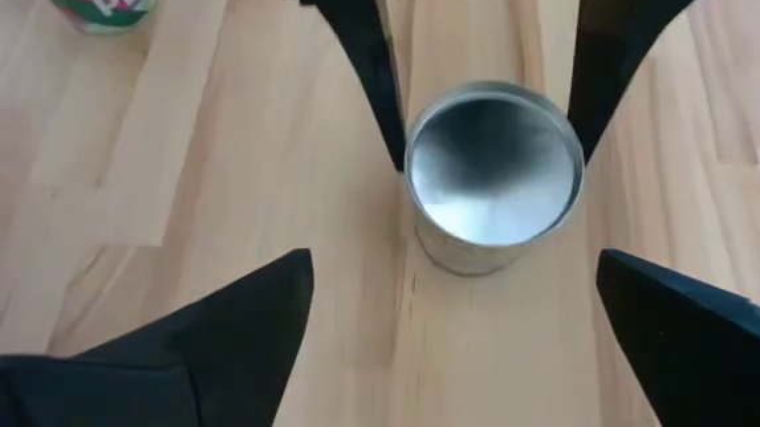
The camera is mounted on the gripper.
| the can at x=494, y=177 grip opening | 67 mm. |
